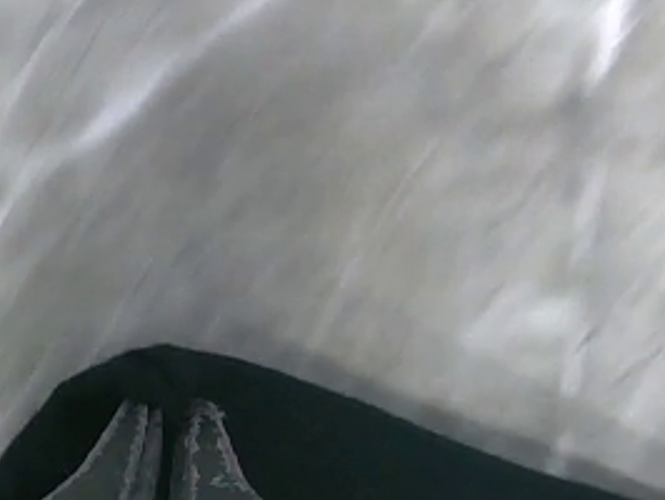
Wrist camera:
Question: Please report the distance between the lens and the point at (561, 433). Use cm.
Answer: 23.0

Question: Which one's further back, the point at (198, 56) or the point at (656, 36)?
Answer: point at (656, 36)

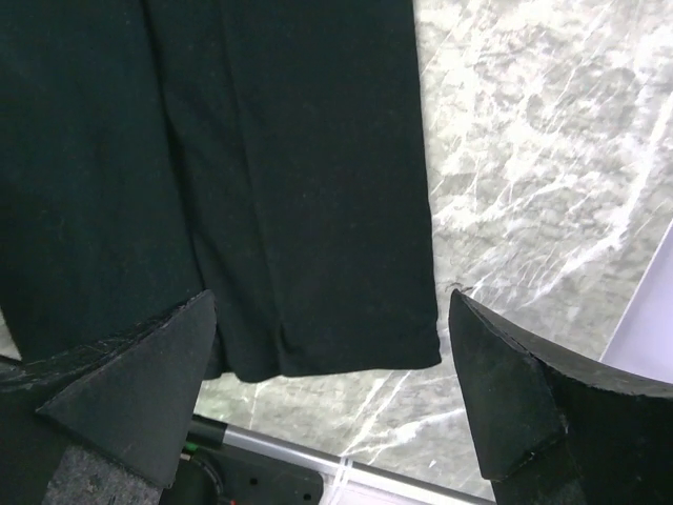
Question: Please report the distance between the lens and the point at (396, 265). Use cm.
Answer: 26.6

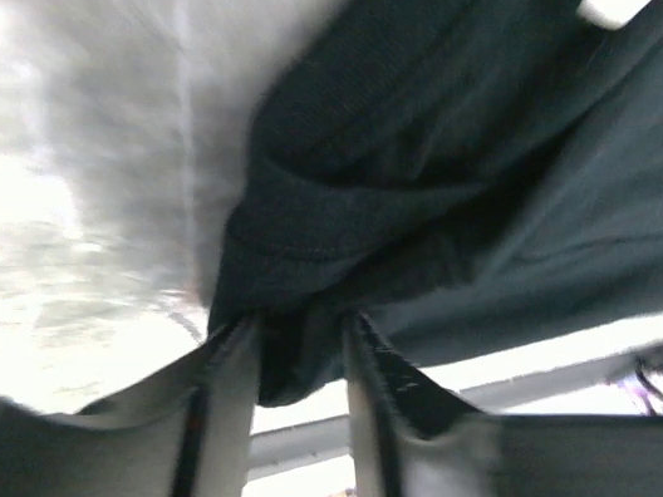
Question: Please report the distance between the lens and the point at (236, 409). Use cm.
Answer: 9.6

